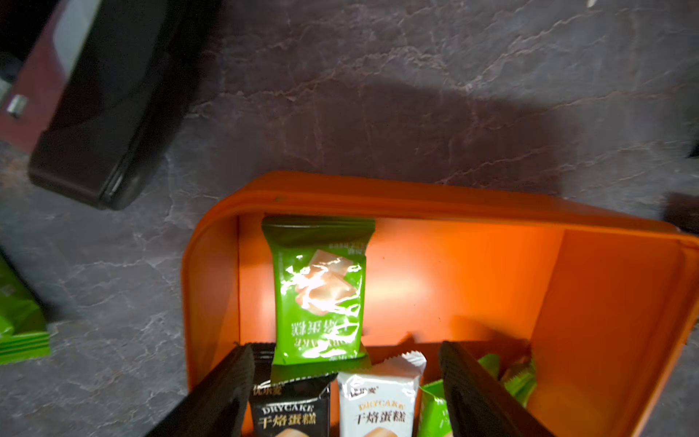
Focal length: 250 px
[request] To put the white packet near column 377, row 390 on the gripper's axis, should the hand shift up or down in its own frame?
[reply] down
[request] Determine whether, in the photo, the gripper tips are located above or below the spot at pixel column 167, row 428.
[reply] Above
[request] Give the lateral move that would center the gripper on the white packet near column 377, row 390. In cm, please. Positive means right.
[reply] +1.7
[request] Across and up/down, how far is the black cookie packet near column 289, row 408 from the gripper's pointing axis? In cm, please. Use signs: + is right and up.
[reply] -3.1, -5.9
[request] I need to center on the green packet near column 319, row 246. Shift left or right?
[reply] left
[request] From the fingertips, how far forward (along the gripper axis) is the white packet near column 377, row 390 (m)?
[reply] 0.022
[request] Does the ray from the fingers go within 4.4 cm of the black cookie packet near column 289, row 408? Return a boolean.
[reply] False
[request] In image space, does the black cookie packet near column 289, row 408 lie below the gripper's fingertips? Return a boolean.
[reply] True
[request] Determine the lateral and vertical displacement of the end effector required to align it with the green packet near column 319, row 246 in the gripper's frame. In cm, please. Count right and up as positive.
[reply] -1.3, +2.6
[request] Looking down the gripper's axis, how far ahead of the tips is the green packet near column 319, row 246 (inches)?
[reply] 1.3
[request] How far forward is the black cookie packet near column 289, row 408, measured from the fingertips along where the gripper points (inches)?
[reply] 0.5
